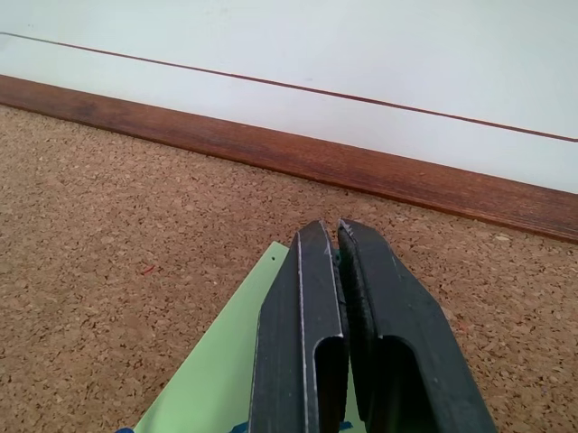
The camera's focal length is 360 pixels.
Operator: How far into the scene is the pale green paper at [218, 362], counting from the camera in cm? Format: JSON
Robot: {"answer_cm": 10}
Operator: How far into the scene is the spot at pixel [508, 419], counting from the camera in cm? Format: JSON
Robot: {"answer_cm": 8}
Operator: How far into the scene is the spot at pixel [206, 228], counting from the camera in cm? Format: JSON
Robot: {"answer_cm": 12}
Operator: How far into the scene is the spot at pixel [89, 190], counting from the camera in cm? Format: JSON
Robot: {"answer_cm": 14}
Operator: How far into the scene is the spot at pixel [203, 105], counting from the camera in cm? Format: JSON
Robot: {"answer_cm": 16}
